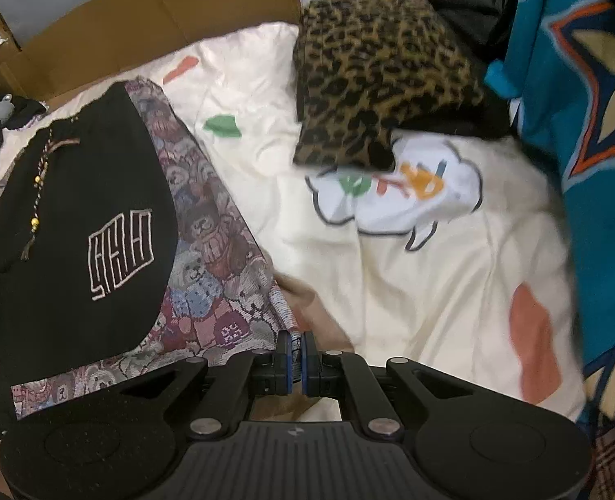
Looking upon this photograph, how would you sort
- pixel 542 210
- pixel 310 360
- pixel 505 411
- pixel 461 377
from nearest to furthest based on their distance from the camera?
pixel 505 411, pixel 310 360, pixel 461 377, pixel 542 210

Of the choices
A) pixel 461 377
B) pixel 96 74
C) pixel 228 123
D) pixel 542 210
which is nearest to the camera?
pixel 461 377

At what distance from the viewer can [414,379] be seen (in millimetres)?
73

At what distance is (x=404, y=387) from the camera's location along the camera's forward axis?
7.1 centimetres

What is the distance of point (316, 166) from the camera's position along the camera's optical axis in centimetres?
26.9

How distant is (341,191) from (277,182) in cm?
5.8

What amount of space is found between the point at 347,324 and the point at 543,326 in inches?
6.34

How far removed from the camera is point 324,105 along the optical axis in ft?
0.92

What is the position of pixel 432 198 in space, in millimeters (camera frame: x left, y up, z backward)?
(-104, 44, -235)

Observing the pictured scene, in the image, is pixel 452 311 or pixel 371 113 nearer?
pixel 452 311

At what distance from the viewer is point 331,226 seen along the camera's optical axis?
23.8cm

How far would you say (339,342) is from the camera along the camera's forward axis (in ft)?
0.65

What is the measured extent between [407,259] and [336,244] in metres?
0.06

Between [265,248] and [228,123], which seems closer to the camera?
[265,248]

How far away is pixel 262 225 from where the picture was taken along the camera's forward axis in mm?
250

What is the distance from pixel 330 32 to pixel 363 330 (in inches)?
12.28

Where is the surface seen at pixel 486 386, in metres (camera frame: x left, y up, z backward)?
(-0.129, -0.095, -0.172)

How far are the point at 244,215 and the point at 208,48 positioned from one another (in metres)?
0.39

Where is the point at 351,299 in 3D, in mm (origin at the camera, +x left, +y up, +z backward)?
(-32, -36, -215)

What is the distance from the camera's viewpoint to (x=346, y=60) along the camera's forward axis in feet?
0.86

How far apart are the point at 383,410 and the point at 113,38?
78.1 cm

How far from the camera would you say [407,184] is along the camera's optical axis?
0.25 m

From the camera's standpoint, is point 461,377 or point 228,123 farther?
point 228,123
